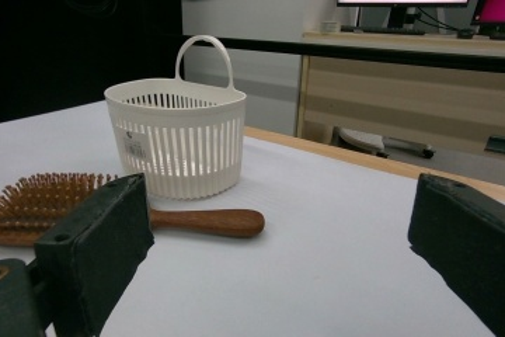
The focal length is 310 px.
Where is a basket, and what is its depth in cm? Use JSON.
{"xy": [177, 117], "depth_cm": 27.8}
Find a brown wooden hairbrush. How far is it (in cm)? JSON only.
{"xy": [37, 201], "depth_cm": 26.5}
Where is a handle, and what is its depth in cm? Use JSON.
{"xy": [229, 222], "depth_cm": 26.7}
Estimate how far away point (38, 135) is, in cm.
48.2
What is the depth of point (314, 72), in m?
1.464
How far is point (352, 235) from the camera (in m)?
0.281
